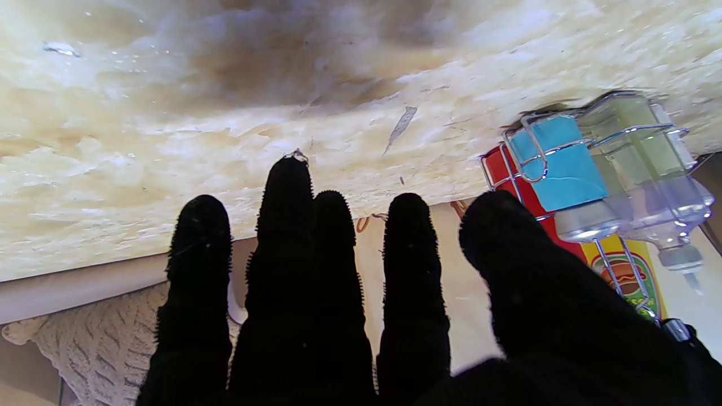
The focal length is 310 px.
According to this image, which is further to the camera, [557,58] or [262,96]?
[557,58]

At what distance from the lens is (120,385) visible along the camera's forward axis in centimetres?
31.8

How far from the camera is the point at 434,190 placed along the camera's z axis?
41.1cm

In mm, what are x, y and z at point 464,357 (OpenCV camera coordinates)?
(158, 210, 412)

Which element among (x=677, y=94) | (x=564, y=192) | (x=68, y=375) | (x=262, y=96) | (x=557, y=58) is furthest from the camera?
(x=68, y=375)

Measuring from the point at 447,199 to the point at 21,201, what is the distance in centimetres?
46.4

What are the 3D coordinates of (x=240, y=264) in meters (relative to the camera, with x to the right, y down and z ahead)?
(-0.145, 0.085, 0.416)

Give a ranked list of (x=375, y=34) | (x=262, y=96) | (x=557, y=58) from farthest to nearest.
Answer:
(x=557, y=58) > (x=262, y=96) > (x=375, y=34)

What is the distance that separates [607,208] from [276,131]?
0.22 m

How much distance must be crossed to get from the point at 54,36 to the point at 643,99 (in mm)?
335

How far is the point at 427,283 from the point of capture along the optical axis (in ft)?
0.36

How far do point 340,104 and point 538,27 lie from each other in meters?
0.10

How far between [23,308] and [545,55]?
0.53 meters

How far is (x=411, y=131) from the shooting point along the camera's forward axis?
21.5 cm

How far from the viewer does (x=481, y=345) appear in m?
0.42

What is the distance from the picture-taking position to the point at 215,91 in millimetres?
134

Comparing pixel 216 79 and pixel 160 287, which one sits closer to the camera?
pixel 216 79

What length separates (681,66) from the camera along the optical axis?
0.678 feet

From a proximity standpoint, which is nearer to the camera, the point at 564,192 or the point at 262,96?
the point at 262,96

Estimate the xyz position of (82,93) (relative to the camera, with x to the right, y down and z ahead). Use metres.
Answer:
(-0.102, -0.042, 0.118)

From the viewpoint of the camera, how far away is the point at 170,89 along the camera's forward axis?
0.416ft

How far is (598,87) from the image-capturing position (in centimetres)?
21.0

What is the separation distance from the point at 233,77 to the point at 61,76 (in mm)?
59
